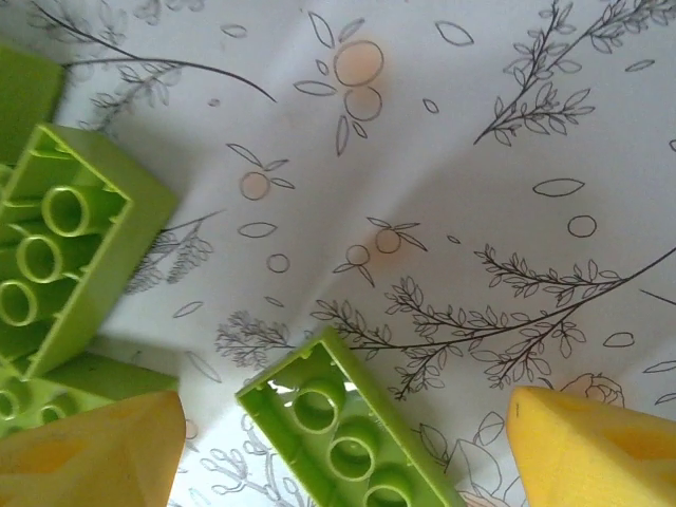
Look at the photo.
Compute the norm of the vector from point (380, 218) to the lime brick at (364, 461). No need to be exact. Answer: approx. 3 inches
What's the depth of the lime brick at (364, 461) in this frame? No need to be exact. Answer: approx. 4 inches
2 inches — is point (189, 287) closer than that to the camera? Yes or no? Answer: no
I'd like the distance from the camera to point (129, 210). No need to be exact. Answer: approx. 4 inches
How far off is point (13, 292) from whoever took this picture? No need to be exact. Answer: approx. 5 inches
Is point (380, 218) out past 8.2 inches from the camera? Yes or no? Answer: no
